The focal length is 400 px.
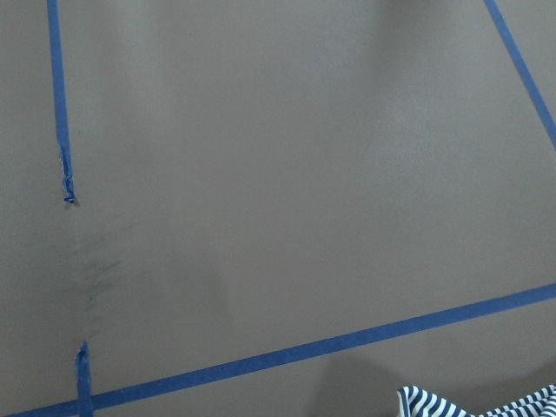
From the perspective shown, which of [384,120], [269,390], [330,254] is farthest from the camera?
[384,120]

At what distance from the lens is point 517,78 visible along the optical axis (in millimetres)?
348

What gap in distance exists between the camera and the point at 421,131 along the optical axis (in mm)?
335

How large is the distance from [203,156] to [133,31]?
5.64 inches

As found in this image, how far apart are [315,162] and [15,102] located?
0.867 feet

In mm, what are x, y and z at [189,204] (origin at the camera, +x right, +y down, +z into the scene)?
(-70, -5, 319)

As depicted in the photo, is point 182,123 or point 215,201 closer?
point 215,201

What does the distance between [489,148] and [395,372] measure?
19.4 centimetres

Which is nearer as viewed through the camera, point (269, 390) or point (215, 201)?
point (269, 390)

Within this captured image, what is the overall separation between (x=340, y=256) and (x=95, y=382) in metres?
0.196

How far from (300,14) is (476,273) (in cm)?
26.9

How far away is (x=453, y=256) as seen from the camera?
0.305m

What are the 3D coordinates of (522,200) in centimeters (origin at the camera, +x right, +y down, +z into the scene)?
(19.2, -0.8, 31.7)

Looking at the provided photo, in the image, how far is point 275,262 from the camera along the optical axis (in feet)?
0.998

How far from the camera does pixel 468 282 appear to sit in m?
0.299

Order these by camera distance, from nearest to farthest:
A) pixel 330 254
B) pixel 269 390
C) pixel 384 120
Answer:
pixel 269 390 → pixel 330 254 → pixel 384 120

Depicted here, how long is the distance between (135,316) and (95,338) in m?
0.032

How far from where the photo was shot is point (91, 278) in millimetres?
303

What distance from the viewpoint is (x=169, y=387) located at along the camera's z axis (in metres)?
0.281

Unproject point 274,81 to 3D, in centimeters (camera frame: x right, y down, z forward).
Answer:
(-0.3, -11.2, 35.0)

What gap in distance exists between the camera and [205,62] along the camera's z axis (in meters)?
0.357

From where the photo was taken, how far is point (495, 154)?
32.9cm

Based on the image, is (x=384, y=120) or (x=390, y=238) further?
(x=384, y=120)
